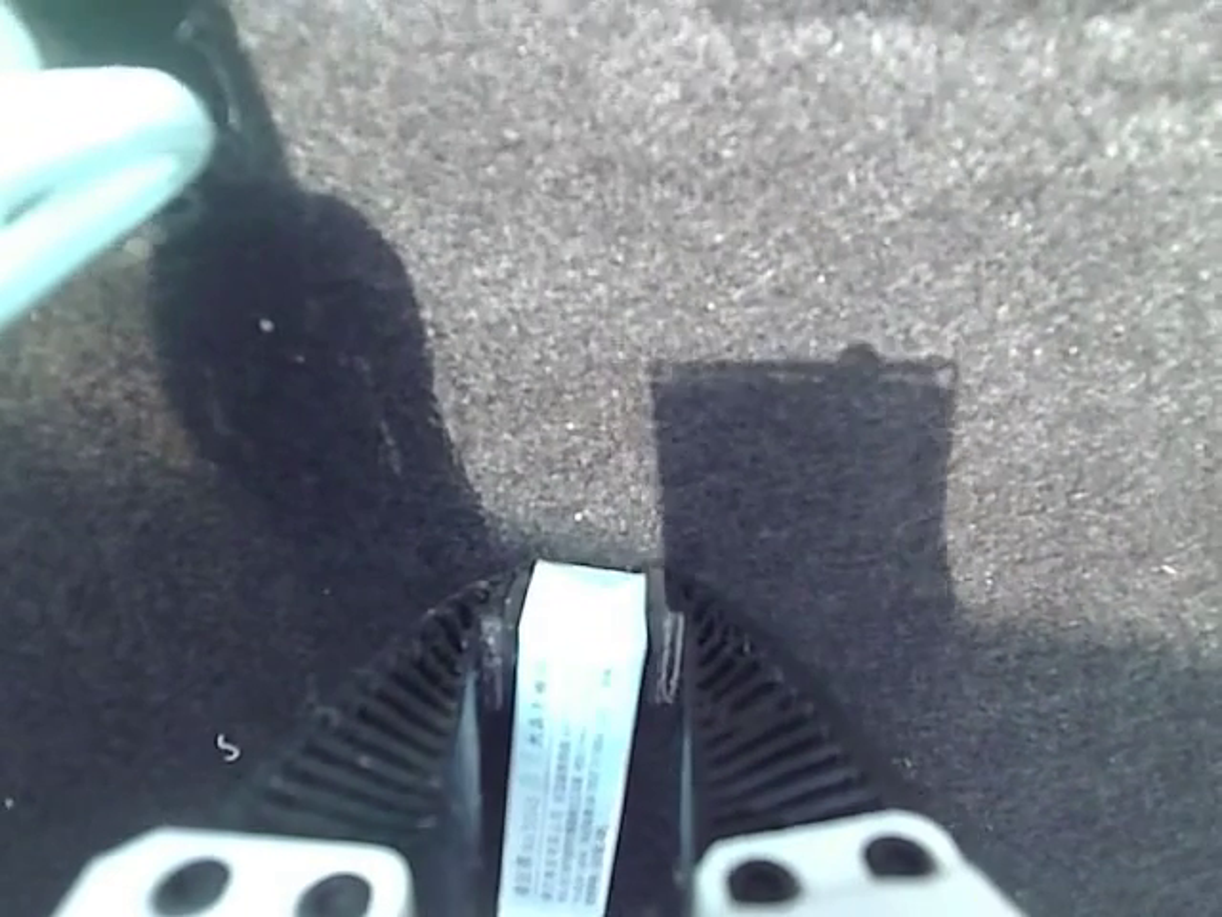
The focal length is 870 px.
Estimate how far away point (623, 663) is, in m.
0.109
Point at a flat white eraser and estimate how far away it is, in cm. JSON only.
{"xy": [569, 726], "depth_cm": 11.2}
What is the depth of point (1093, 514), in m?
0.114
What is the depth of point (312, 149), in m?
0.098
